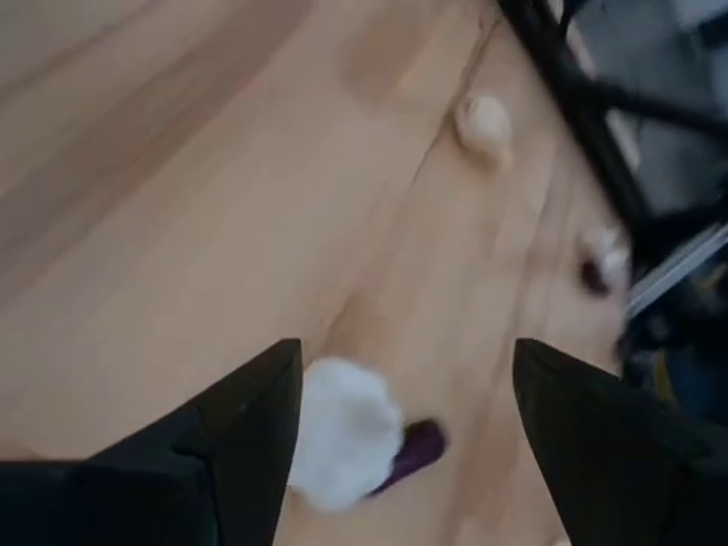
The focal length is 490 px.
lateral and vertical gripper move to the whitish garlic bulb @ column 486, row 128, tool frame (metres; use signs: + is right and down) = (0.075, -0.036)
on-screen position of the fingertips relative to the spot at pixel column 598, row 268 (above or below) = below
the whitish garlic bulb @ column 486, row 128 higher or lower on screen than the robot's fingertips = higher
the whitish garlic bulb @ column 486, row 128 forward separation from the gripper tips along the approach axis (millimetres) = 278
